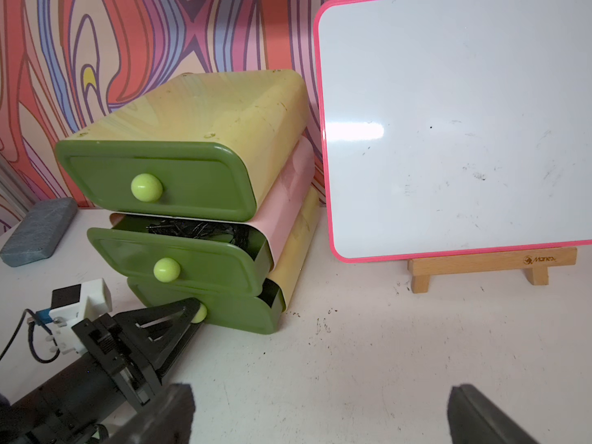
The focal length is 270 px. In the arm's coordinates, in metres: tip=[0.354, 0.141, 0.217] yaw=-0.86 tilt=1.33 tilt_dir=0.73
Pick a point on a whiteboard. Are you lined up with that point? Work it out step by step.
Whiteboard: at (475, 97)
Where the gripper would land if lowered straight down: below the image
Offset right in the image ≈ 0.170 m
Offset up in the image ≈ 0.301 m
Image right, in the arm's axes = (cos(yaw), sin(yaw)) = (cos(-0.86), sin(-0.86)) = (0.652, -0.758)
Image up, in the arm's axes = (-sin(yaw), cos(yaw)) = (0.758, 0.652)
Move = offset right × image right + offset up × image up = 0.170 × (0.652, -0.758) + 0.301 × (0.758, 0.652) = (0.339, 0.067) m
Target = tip + move = (0.354, 0.141) + (0.339, 0.067) = (0.693, 0.208) m
Distance to move = √(0.339² + 0.067²) = 0.346 m
Lined up (within 0.02 m)? 0.346 ≥ 0.02, so no
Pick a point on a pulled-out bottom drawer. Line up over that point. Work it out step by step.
Pulled-out bottom drawer: at (250, 313)
Where the gripper would land if lowered straight down: below the image
Offset right in the image ≈ -0.103 m
Offset up in the image ≈ 0.157 m
Image right, in the arm's axes = (cos(yaw), sin(yaw)) = (cos(-0.86), sin(-0.86)) = (0.652, -0.758)
Image up, in the arm's axes = (-sin(yaw), cos(yaw)) = (0.758, 0.652)
Move = offset right × image right + offset up × image up = -0.103 × (0.652, -0.758) + 0.157 × (0.758, 0.652) = (0.052, 0.180) m
Target = tip + move = (0.354, 0.141) + (0.052, 0.180) = (0.406, 0.321) m
Distance to move = √(0.052² + 0.180²) = 0.187 m
Lined up to begin with (within 0.02 m)? 0.187 ≥ 0.02, so no
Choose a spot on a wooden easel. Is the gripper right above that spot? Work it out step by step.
Wooden easel: at (533, 260)
Where the gripper would land if lowered straight down: below the image
Offset right in the image ≈ 0.239 m
Offset up in the image ≈ 0.203 m
Image right, in the arm's axes = (cos(yaw), sin(yaw)) = (cos(-0.86), sin(-0.86)) = (0.652, -0.758)
Image up, in the arm's axes = (-sin(yaw), cos(yaw)) = (0.758, 0.652)
Move = offset right × image right + offset up × image up = 0.239 × (0.652, -0.758) + 0.203 × (0.758, 0.652) = (0.310, -0.049) m
Target = tip + move = (0.354, 0.141) + (0.310, -0.049) = (0.664, 0.092) m
Distance to move = √(0.310² + (-0.049)²) = 0.314 m
Lined up (within 0.02 m)? 0.314 ≥ 0.02, so no
